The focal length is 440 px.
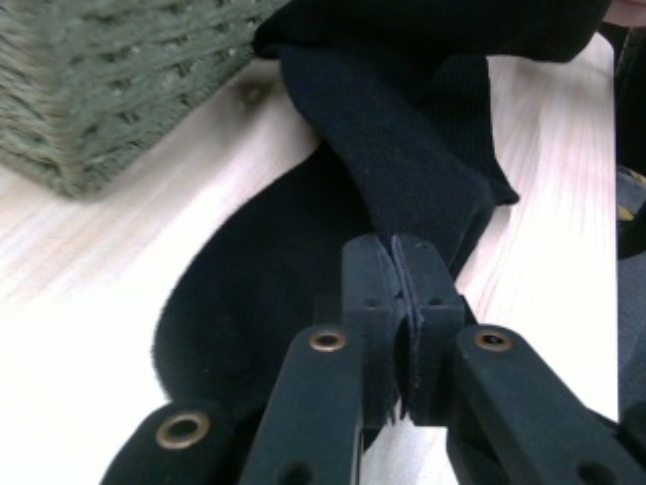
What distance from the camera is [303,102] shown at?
16.3 cm

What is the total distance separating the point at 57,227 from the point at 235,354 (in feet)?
0.252

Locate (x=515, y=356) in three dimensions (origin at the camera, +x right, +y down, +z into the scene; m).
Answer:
(0.028, 0.017, 0.063)

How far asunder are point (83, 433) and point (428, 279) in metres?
0.095

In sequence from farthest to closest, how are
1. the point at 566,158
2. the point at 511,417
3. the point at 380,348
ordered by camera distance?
the point at 566,158
the point at 380,348
the point at 511,417

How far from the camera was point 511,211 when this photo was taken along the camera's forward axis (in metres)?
0.202

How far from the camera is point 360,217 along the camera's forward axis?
0.550ft

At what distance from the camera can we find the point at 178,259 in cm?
14.5

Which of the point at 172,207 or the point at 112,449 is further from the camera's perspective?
the point at 172,207

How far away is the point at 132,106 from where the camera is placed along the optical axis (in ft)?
0.482

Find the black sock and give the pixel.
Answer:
[390, 142]

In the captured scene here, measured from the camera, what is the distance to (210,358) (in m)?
0.109

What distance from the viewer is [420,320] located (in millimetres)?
74

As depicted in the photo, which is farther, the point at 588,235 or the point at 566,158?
the point at 566,158

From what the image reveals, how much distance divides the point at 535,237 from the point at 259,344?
14.3cm

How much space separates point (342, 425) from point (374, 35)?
186 millimetres

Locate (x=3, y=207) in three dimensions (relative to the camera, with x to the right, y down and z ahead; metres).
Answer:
(-0.101, -0.011, 0.141)

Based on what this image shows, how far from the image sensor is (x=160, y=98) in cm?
15.9
